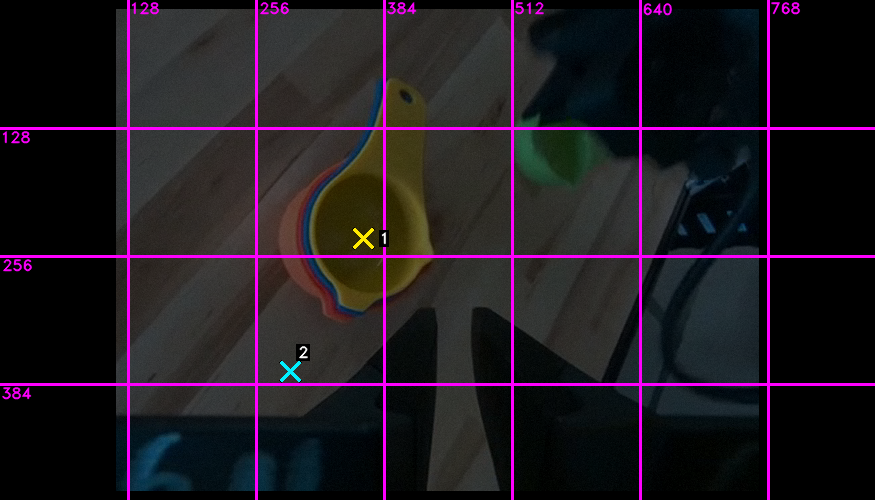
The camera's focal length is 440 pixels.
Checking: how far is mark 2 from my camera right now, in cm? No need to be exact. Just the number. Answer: 27
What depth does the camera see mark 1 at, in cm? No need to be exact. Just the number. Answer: 28
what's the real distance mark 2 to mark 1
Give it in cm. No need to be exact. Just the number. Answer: 10
